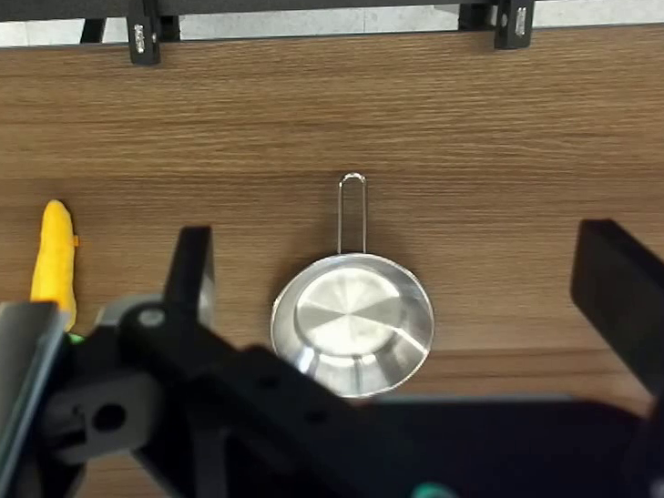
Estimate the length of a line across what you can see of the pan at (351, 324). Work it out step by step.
True span ≈ 12.1 cm
Edge pixels: (311, 264), (435, 330)
Apparent span = √((435 − 311)² + (330 − 264)²) = 140 px
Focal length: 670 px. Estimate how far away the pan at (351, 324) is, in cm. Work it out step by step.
Depth = focal length × true span / apparent span = 670 × 12.1 / 140 = 57.9 cm
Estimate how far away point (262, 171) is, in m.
0.537
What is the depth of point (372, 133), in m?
0.526
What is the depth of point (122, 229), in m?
0.557
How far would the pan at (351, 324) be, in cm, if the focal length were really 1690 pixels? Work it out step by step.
Depth = focal length × true span / apparent span = 1690 × 12.1 / 140 = 146.1 cm
